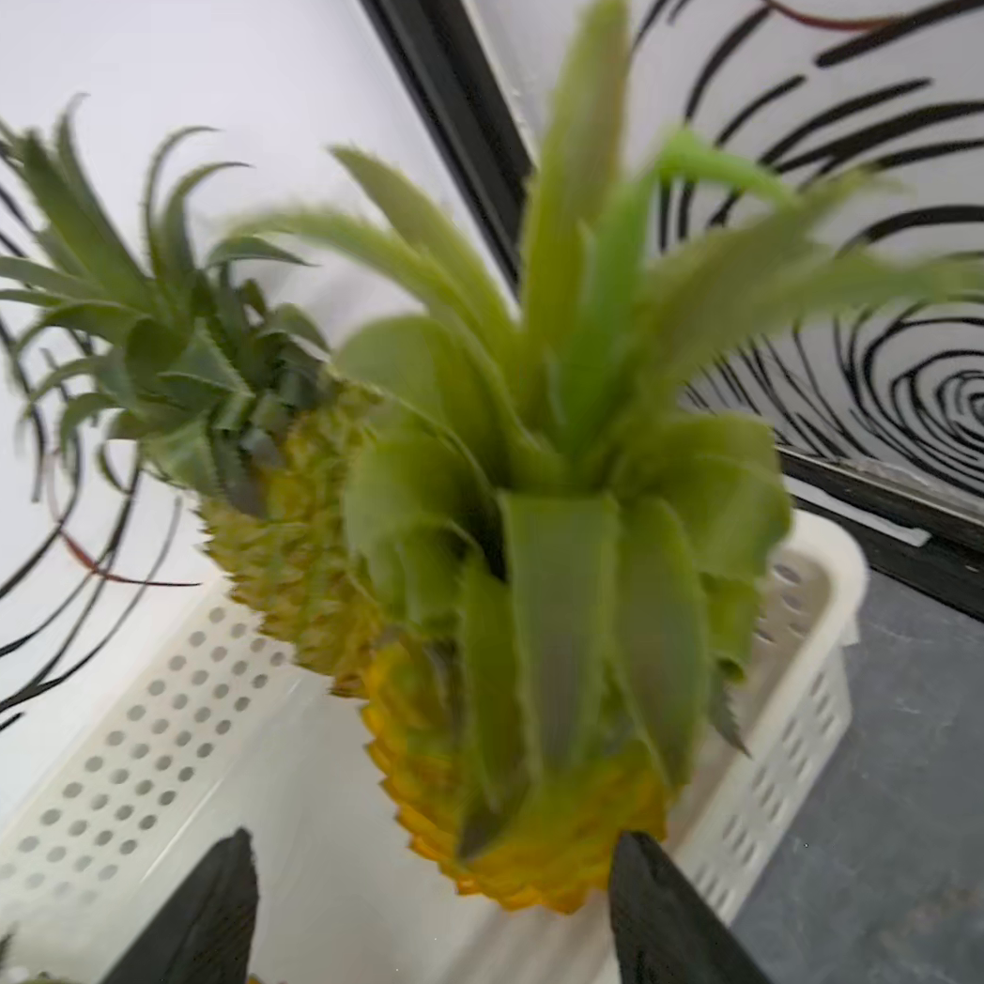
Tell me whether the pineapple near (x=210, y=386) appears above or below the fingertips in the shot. above
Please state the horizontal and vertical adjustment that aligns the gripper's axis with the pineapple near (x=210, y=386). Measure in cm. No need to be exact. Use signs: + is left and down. (7, -3)
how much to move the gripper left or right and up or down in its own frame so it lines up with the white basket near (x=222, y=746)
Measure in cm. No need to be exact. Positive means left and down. (12, 18)
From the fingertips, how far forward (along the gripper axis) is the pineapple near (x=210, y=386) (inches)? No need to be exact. 5
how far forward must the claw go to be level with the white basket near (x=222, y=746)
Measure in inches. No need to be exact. 8
